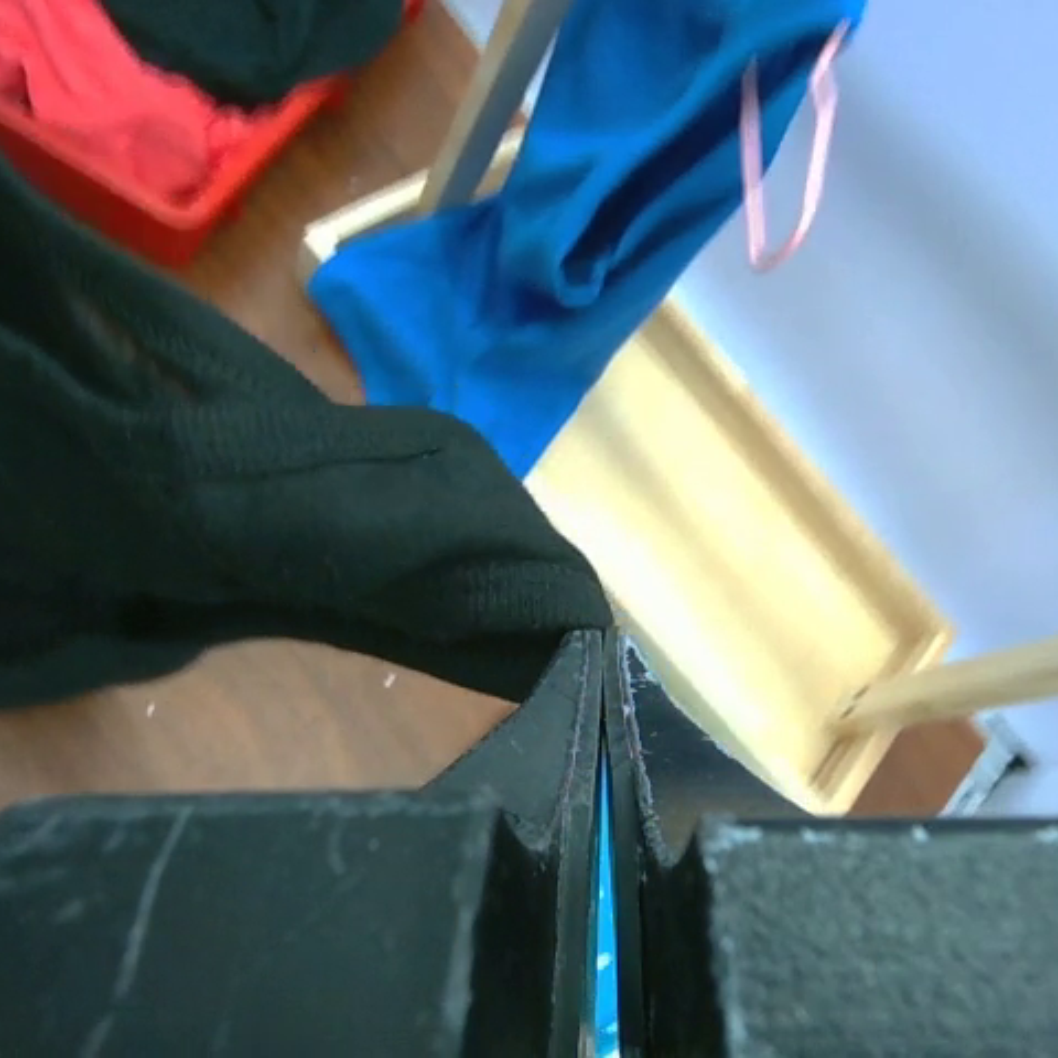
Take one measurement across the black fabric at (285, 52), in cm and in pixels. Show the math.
True size ≈ 15.6 cm
Opposite edges: (139, 52), (375, 52)
Apparent size = 375 - 139 = 236 px
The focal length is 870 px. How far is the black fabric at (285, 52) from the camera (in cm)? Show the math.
Distance from the camera = focal length * true size / apparent size = 870 * 15.6 / 236 = 57.5 cm
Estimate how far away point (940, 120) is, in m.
0.602
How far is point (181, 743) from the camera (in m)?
0.500
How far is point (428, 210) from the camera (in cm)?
63.7
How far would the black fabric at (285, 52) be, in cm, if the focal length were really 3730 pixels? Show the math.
Distance from the camera = focal length * true size / apparent size = 3730 * 15.6 / 236 = 246.6 cm
